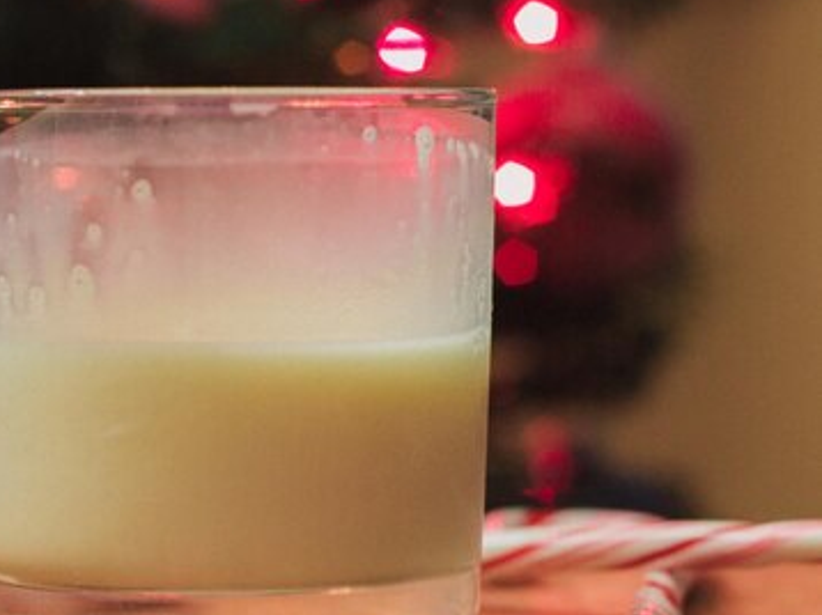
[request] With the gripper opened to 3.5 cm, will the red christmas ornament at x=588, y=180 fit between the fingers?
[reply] No.
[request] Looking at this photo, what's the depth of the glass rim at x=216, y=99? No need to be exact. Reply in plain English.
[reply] I'd estimate 46 cm.
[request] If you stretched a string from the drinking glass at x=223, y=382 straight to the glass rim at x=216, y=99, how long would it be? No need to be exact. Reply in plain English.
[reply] Best guess: 4 cm.
